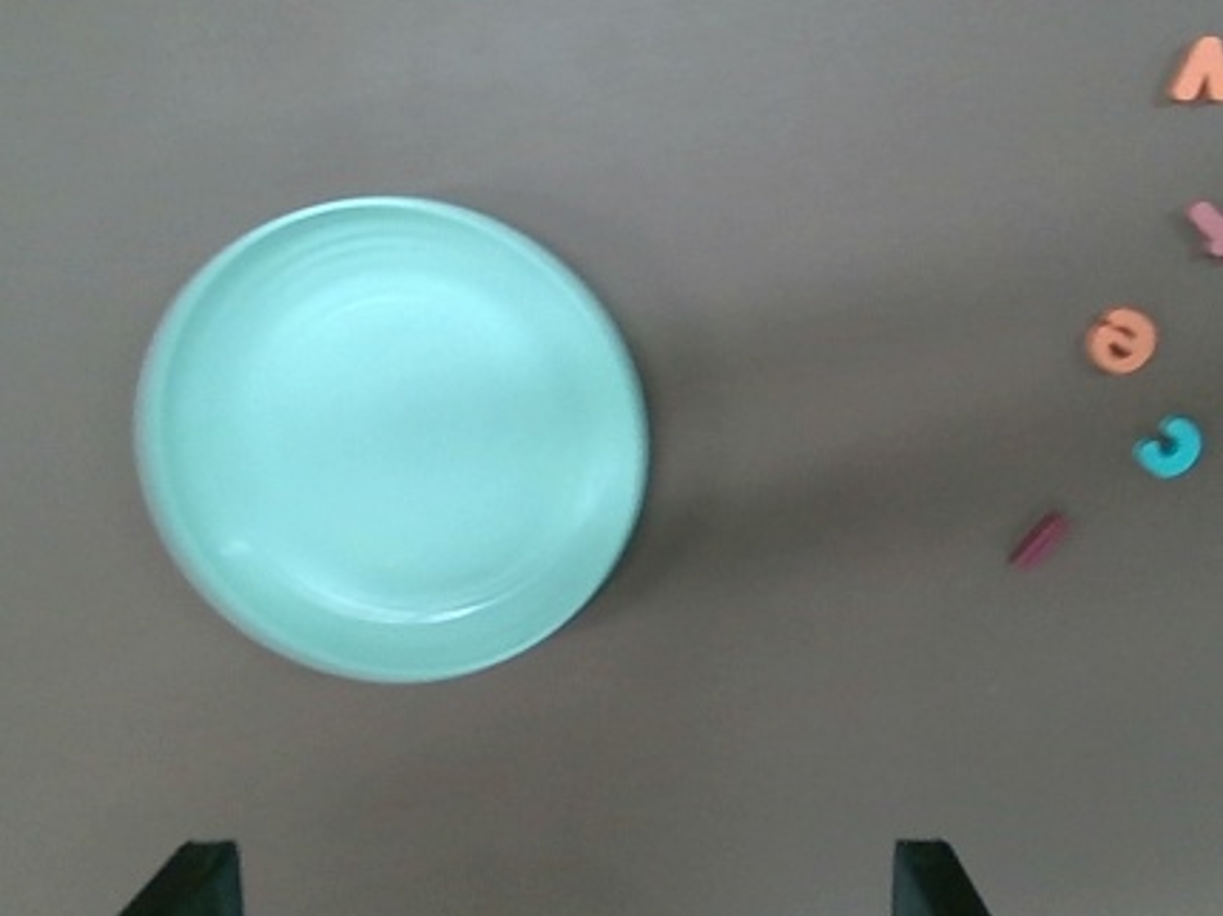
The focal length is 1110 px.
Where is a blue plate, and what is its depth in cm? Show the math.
Location: (393, 436)
Edges: (137, 439), (647, 439)
Apparent span = 647 - 137 = 510 px
True span ~ 20.2 cm
Depth = focal length * true span / apparent span = 1110 * 20.2 / 510 = 44.0 cm
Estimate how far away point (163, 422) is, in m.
0.438
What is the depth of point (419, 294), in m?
0.441
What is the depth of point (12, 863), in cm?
51.0
